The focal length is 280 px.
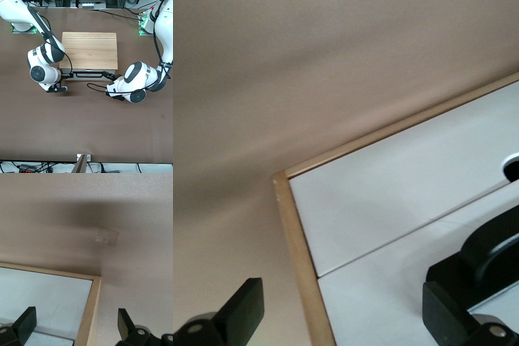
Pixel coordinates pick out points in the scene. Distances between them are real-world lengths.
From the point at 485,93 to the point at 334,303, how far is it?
0.24 meters

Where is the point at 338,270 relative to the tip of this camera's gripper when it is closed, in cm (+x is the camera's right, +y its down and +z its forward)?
(-0.6, -0.1, 1.8)

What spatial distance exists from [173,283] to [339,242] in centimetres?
20.6

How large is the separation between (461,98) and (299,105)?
159mm

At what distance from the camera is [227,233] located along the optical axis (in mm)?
278

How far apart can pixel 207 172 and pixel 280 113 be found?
0.08 m

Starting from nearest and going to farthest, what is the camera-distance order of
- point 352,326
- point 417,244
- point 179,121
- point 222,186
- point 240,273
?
point 352,326
point 417,244
point 179,121
point 222,186
point 240,273

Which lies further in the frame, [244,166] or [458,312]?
[244,166]

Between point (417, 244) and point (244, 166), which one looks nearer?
point (417, 244)

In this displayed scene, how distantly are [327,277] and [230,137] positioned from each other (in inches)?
5.03

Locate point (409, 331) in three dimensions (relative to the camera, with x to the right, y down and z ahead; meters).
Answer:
(0.034, 0.086, 0.148)

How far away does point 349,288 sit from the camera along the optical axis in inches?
6.76

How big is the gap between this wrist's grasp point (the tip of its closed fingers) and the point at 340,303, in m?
0.01

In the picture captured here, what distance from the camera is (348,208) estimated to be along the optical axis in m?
0.22

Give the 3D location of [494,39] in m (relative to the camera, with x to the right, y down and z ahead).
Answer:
(0.137, -0.123, 0.247)

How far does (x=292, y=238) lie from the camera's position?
8.11 inches

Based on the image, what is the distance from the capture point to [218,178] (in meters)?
0.24

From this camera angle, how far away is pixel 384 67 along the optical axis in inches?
8.97

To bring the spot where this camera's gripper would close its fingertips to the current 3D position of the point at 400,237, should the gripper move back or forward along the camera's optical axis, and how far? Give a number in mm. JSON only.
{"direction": "forward", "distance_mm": 24}

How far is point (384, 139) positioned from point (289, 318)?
12.20 inches

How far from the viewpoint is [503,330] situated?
0.10 meters

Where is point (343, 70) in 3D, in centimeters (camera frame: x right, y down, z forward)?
(-0.2, -8.0, 21.8)

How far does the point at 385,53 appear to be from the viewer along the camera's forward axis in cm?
22.1

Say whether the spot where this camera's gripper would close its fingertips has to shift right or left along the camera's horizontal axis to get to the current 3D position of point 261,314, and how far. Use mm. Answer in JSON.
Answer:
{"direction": "left", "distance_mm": 46}

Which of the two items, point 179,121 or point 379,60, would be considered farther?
point 379,60

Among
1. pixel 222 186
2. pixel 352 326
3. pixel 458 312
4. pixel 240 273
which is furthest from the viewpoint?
pixel 240 273

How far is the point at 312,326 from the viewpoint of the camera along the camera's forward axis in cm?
16.1
